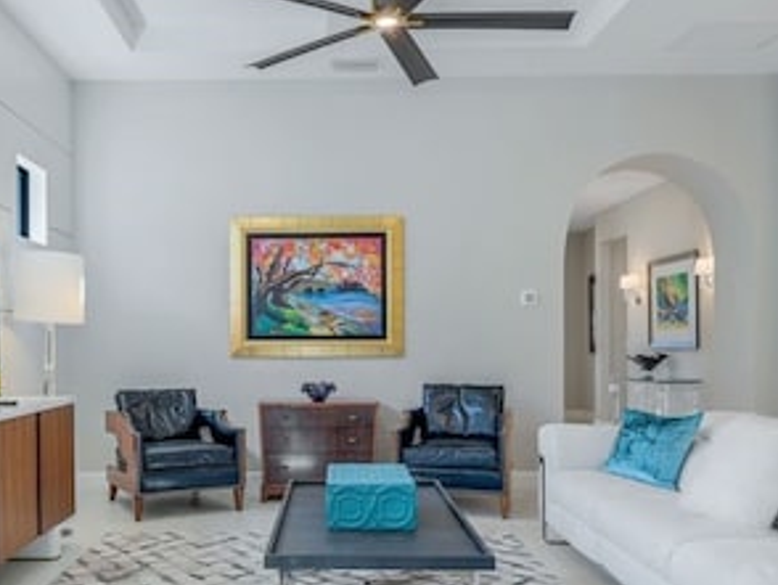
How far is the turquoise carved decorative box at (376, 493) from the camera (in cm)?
286.7
